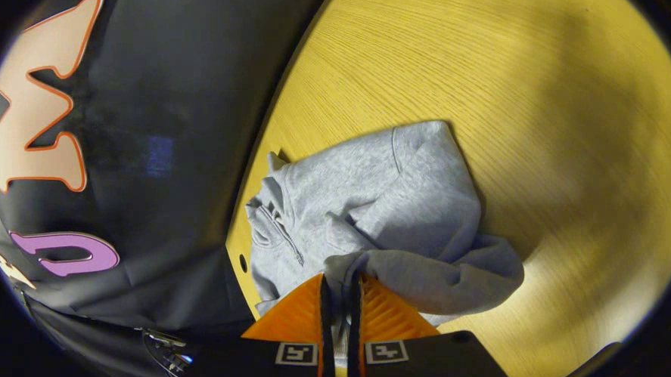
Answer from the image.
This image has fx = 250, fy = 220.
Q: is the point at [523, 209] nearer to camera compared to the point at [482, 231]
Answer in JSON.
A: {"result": true}
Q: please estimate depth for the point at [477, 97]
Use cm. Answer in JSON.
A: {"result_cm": 14.8}
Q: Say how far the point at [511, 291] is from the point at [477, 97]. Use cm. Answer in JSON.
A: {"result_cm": 15.7}
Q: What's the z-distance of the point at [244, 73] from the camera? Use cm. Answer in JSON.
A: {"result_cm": 29.9}
